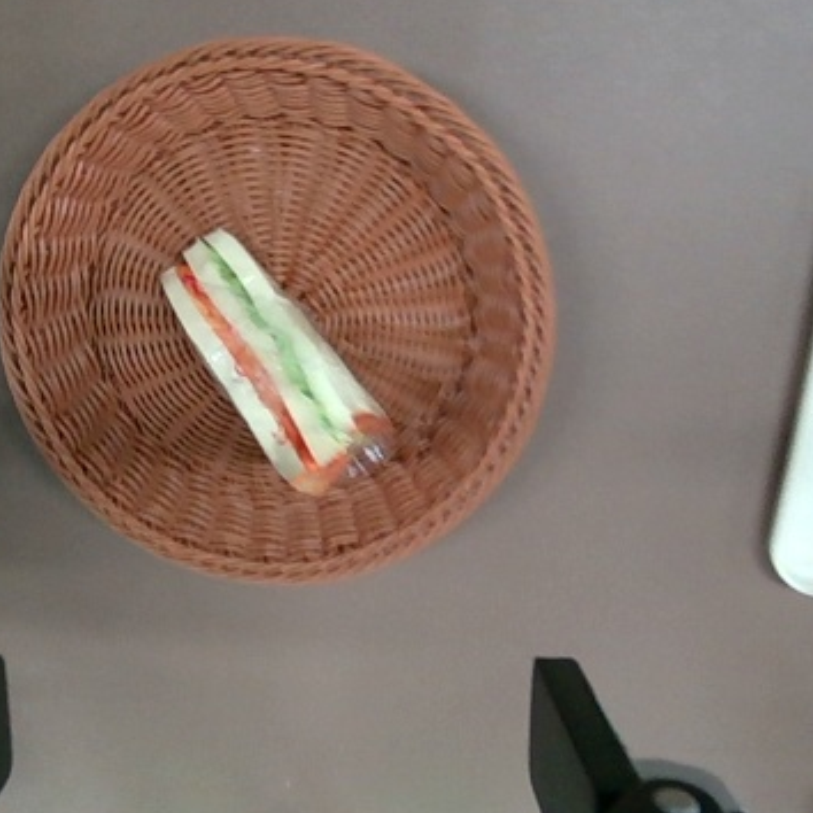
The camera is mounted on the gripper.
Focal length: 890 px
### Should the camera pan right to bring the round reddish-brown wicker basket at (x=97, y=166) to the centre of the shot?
no

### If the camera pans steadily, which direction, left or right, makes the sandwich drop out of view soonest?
right

